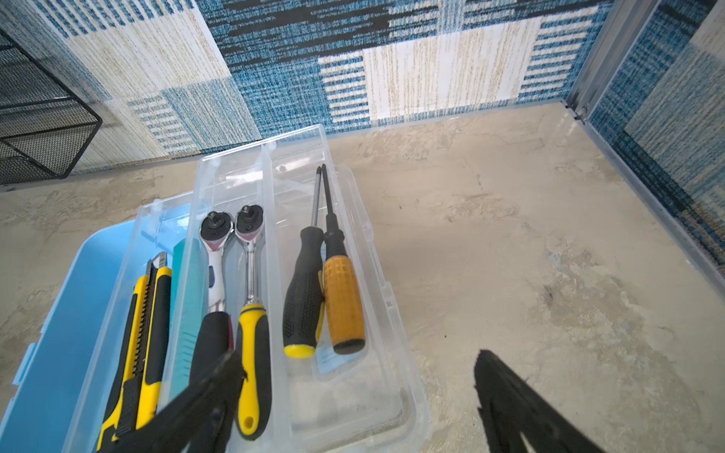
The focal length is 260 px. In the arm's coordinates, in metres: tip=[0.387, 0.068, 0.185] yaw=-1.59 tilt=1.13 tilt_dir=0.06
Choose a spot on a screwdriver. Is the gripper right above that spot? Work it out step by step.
Screwdriver: at (303, 316)
Spot straight below the gripper: (387, 407)
Gap right in the picture ≈ -0.037 m
Gap up in the picture ≈ 0.032 m
Picture right, in the arm's axes = (cos(yaw), sin(yaw)) = (cos(-1.59), sin(-1.59)) = (-0.019, -1.000)
Picture up, in the arm's axes = (-sin(yaw), cos(yaw)) = (1.000, -0.019)
Move = gap right × picture right + gap up × picture up = -0.037 × (-0.019, -1.000) + 0.032 × (1.000, -0.019) = (0.033, 0.036) m
Goal = tip + move = (0.387, 0.068) + (0.033, 0.036) = (0.420, 0.104) m
Distance to move = √(0.033² + 0.036²) = 0.049 m
Lined up (within 0.02 m)? 0.049 ≥ 0.02, so no
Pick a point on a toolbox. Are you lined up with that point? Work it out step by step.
Toolbox: at (348, 403)
Spot straight below the gripper: (387, 407)
Gap right in the picture ≈ -0.035 m
Gap up in the picture ≈ 0.003 m
Picture right, in the arm's axes = (cos(yaw), sin(yaw)) = (cos(-1.59), sin(-1.59)) = (-0.019, -1.000)
Picture up, in the arm's axes = (-sin(yaw), cos(yaw)) = (1.000, -0.019)
Move = gap right × picture right + gap up × picture up = -0.035 × (-0.019, -1.000) + 0.003 × (1.000, -0.019) = (0.004, 0.035) m
Goal = tip + move = (0.387, 0.068) + (0.004, 0.035) = (0.391, 0.103) m
Distance to move = √(0.004² + 0.035²) = 0.035 m
Lined up (within 0.02 m)? 0.035 ≥ 0.02, so no
